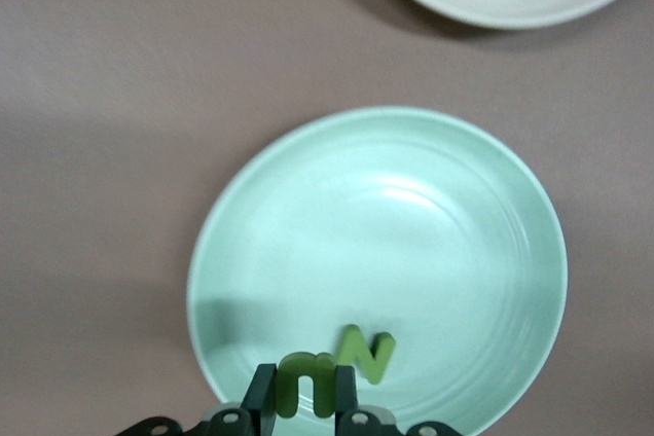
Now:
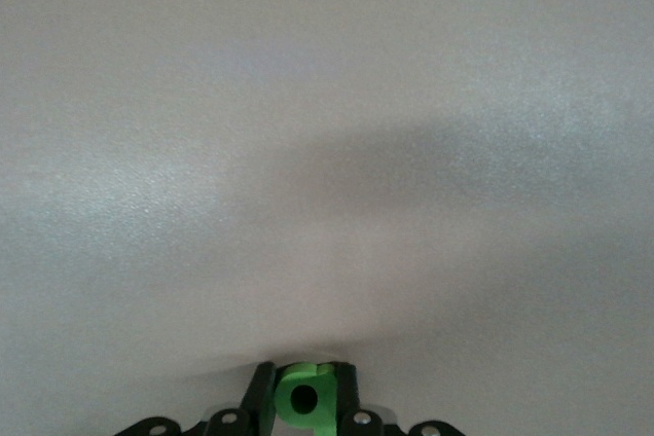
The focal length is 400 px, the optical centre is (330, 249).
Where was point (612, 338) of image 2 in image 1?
[109, 96]
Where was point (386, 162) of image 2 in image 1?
out of view
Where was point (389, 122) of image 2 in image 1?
out of view
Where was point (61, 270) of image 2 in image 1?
out of view
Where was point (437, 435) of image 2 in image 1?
on the gripper
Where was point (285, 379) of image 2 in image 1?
moved
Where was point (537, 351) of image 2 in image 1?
[42, 84]
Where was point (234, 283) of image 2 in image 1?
out of view
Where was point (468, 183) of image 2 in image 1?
out of view
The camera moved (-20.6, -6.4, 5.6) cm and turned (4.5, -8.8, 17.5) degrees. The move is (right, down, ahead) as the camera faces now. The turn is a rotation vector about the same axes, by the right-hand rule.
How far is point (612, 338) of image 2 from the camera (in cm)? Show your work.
Same point in image 1: (109, 96)
Lens distortion: small
Corrected for the turn = (109, 96) rotated by (-4.5, 8.8, -17.5) degrees = (159, 198)
Parallax in x = 159 - 612 = -453 px
Pixels from centre = 159 - 330 = -171 px
Depth = (focal length * move right - pixels from centre * move ahead) / parallax = (400 * (-20.6) - (-171) * 5.6) / (-453) = (-8240 - (-957.6)) / (-453) = -7282.4 / (-453) = 16.1 cm
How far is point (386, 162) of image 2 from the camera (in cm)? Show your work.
Same point in image 1: out of view, so can't triangulate
Depth ≈ 14.7 cm
